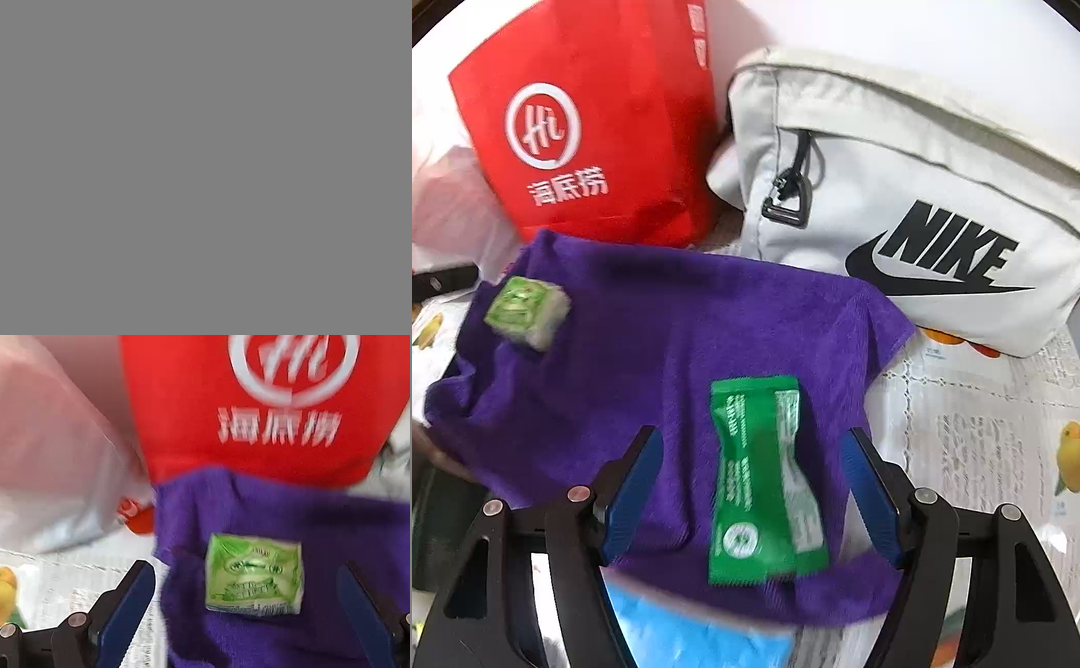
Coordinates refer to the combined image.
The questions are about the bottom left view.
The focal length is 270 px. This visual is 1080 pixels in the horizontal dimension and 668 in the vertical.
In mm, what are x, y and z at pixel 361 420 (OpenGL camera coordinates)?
(129, 68, -190)

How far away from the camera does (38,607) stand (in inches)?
7.90

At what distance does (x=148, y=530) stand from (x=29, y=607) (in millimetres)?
144

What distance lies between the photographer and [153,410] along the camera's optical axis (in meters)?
0.193

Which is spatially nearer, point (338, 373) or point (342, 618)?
point (338, 373)

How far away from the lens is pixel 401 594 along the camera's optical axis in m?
0.196

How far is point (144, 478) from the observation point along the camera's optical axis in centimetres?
27.2

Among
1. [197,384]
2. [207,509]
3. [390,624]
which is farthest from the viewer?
[207,509]

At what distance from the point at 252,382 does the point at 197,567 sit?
0.136 meters

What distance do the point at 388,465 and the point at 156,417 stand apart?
0.863ft

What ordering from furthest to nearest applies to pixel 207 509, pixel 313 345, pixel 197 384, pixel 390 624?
pixel 207 509 > pixel 197 384 > pixel 313 345 > pixel 390 624

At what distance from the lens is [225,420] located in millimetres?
197

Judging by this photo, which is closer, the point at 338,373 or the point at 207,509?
the point at 338,373

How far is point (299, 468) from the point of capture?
236 mm

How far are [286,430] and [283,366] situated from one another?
58mm

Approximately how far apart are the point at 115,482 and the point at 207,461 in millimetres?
87

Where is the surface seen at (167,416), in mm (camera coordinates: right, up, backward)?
(-30, 64, -197)

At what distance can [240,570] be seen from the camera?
187mm

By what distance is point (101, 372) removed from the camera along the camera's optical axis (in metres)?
0.238

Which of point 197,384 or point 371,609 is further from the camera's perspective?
point 197,384

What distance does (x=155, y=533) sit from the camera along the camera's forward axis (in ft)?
0.720

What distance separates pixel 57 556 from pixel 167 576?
5.19 inches

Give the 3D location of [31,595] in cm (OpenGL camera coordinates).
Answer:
(-16.8, -8.8, -20.6)
